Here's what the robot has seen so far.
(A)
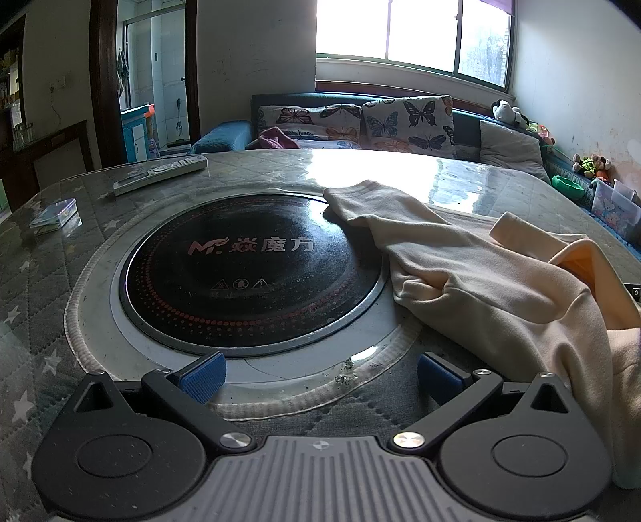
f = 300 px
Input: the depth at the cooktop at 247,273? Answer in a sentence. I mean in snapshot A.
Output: Along the camera's viewing axis, the cooktop at 247,273 is 8.8 in out.
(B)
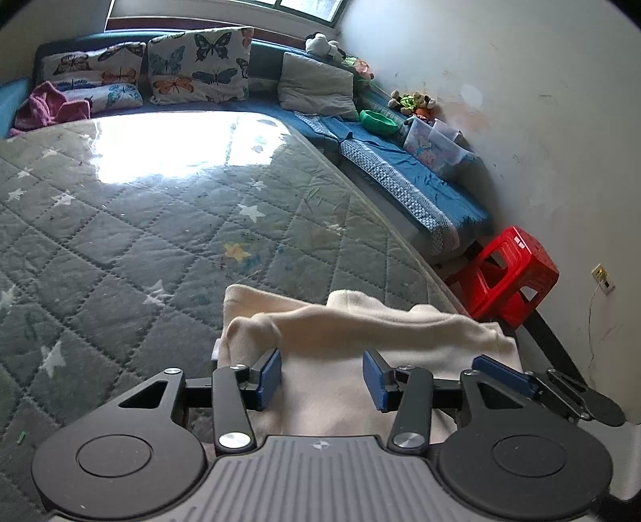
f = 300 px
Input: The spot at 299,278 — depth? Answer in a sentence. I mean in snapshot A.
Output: Judging by eye, the spot at 299,278 is 8.7 in from the camera.
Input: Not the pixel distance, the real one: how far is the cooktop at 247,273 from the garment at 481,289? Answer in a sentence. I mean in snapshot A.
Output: From the cooktop at 247,273 to the garment at 481,289 it is 6.6 in.
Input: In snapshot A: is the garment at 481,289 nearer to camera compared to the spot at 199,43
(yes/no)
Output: yes
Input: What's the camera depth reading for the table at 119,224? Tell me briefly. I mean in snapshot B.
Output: The table at 119,224 is at a depth of 8.1 in.
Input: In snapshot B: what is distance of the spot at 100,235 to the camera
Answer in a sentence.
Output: The distance from the camera to the spot at 100,235 is 7.5 in.
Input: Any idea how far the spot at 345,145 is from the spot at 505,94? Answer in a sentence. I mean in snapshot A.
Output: From the spot at 345,145 to the spot at 505,94 it is 86.8 in.
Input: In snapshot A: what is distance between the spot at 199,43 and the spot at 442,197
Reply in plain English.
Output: Straight-line distance, the spot at 199,43 to the spot at 442,197: 77.5 in.
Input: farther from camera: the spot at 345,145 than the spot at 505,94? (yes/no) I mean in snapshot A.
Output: no
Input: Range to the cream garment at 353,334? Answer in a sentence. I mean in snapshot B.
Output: From where the picture was taken, the cream garment at 353,334 is about 8.0 in away.
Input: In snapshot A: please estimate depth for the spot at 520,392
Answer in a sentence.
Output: From the lens, the spot at 520,392 is about 3.0 in away.
